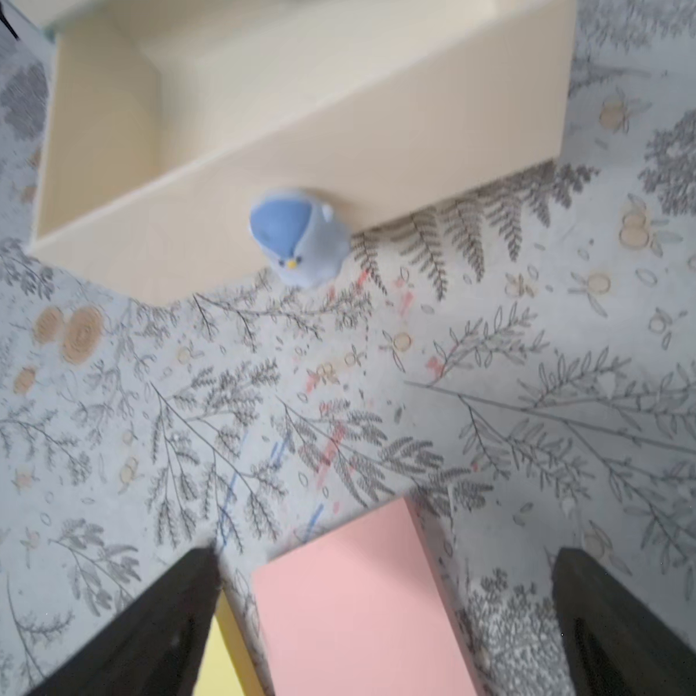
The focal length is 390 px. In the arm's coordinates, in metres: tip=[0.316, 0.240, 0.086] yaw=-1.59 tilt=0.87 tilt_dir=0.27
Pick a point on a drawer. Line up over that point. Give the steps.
Drawer: at (380, 105)
Spot straight below the gripper: (442, 544)
Offset right in the image ≈ 0.007 m (measured in the arm's xy plane; from this camera angle, the point appears left of the landing spot)
Offset up in the image ≈ 0.104 m
Image right, in the arm's axes = (cos(yaw), sin(yaw)) = (cos(-1.59), sin(-1.59)) = (-0.019, -1.000)
Image up, in the arm's axes = (-sin(yaw), cos(yaw)) = (1.000, -0.019)
Move = offset right × image right + offset up × image up = 0.007 × (-0.019, -1.000) + 0.104 × (1.000, -0.019) = (0.104, -0.009) m
Goal = tip + move = (0.316, 0.240) + (0.104, -0.009) = (0.420, 0.231) m
Length of the move = √(0.104² + (-0.009)²) = 0.104 m
Already lined up (within 0.02 m)? 0.104 ≥ 0.02, so no
